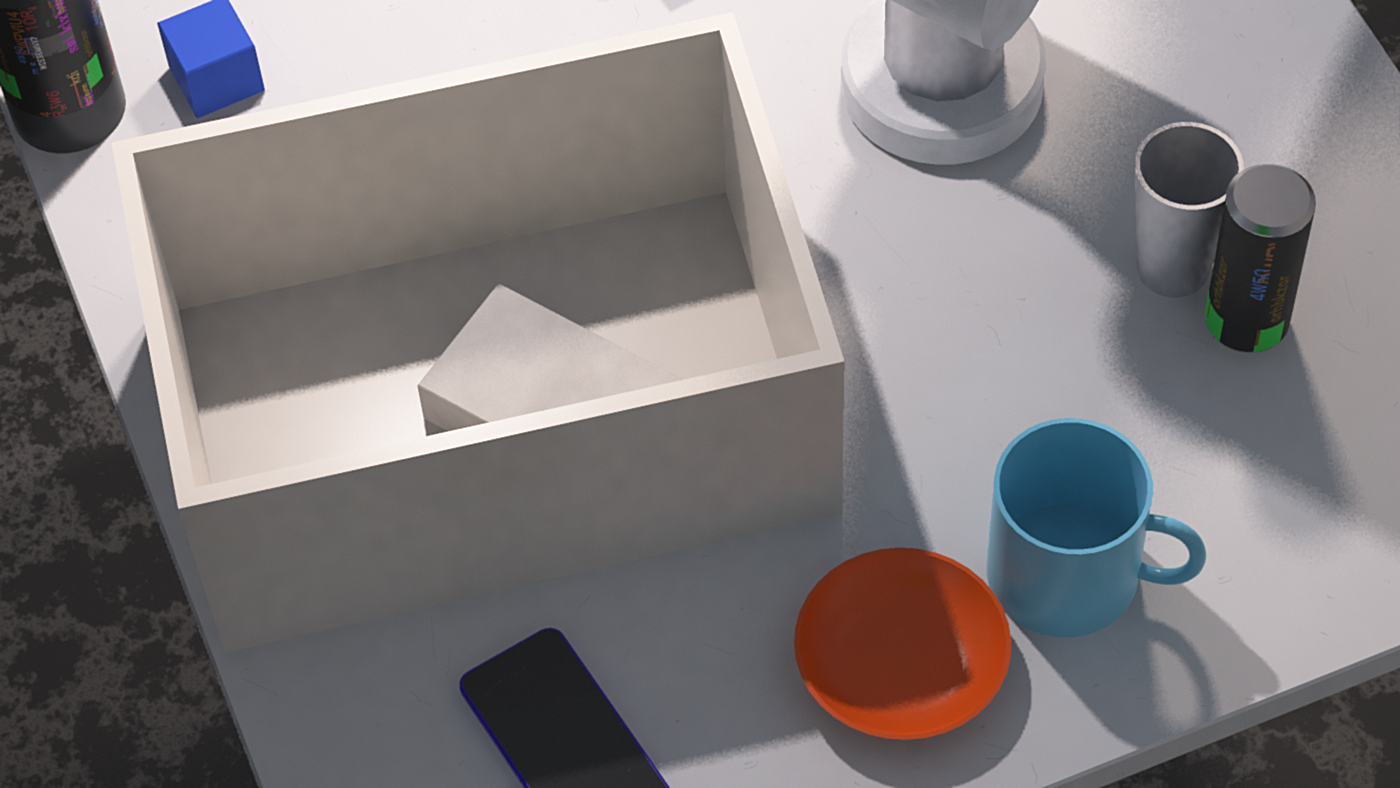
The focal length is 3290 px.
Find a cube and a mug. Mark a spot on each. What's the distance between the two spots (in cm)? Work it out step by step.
Cube: pixel (211, 56), depth ≈ 213.9 cm
Mug: pixel (1076, 509), depth ≈ 199.0 cm
Gap across the image ≈ 61.7 cm
Depth gap = 213.9 - 199.0 = 14.9 cm
Straight-line distance = √(gap across the image² + depth gap²) = √(61.7² + 14.9²) = 63.5 cm
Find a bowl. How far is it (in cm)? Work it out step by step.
Position in the image: (902, 643)
Opposite edges: (794, 643), (1010, 643)
Size in the image = 1010 - 794 = 216 px
Real size ≈ 12.6 cm
Distance from the camera = focal length × real size / size in the image = 3290 × 12.6 / 216 = 191.9 cm
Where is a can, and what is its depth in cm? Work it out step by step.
Position in the image: (1259, 257)
Opposite edges: (1216, 249), (1302, 267)
Size in the image = √((1302 - 1216)² + (267 - 249)²) = 88 px
Real size ≈ 5.2 cm
Distance from the camera = focal length × real size / size in the image = 3290 × 5.2 / 88 = 194.4 cm
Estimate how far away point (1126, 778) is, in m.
2.899
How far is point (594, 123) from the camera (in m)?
2.031
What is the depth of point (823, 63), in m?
2.183
